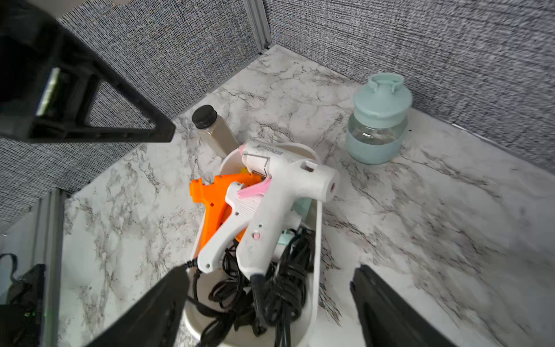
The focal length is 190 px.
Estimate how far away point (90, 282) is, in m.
0.358
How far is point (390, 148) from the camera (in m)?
0.280
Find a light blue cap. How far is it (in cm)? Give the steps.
Position in the image: (382, 98)
Opposite edges: (382, 128), (384, 72)
Size in the image = sqrt((384 - 382)^2 + (128 - 72)^2) = 56 px
Actual size: about 6.9 cm
Depth = focal length * actual size / size in the image = 190 * 6.9 / 56 = 23.4 cm
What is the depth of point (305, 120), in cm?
41.3
